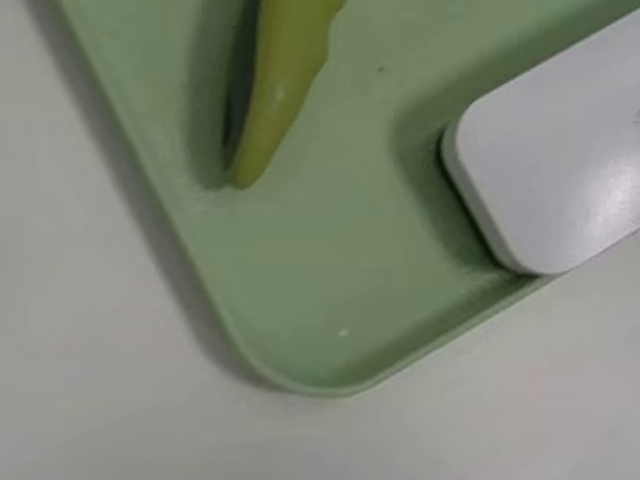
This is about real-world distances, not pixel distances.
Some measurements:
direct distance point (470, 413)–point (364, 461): 3.9 cm
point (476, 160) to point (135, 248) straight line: 10.8 cm
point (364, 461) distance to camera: 30.6 cm
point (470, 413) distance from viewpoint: 31.9 cm
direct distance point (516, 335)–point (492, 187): 5.6 cm
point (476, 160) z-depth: 30.0 cm
